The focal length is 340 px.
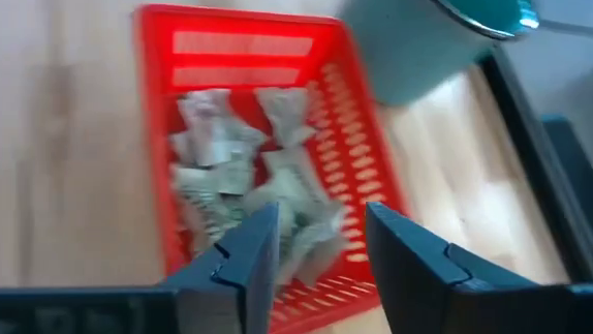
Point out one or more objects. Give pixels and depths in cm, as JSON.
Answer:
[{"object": "red bin", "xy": [320, 113], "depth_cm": 21.3}]

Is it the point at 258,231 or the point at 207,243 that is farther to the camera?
the point at 207,243

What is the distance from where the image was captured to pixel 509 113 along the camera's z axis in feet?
1.00

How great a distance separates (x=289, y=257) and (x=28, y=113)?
0.15 m

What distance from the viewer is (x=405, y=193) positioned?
0.24 meters

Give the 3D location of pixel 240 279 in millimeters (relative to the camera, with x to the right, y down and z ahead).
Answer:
(-10, 20, 61)

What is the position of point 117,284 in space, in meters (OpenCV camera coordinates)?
(-0.085, 0.056, 0.160)

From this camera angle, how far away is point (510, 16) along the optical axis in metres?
0.21

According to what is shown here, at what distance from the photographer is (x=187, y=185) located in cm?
15.6

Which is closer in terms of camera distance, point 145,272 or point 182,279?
point 182,279

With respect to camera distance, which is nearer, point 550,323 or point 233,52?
point 550,323

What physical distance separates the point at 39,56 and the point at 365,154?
0.18 metres

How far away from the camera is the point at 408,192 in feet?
0.79

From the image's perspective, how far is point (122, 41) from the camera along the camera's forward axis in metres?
0.20

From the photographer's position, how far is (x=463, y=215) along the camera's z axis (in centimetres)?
25.4

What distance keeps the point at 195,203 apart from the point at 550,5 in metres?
2.74

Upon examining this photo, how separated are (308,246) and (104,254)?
98 millimetres

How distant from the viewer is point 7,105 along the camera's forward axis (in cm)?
16.8
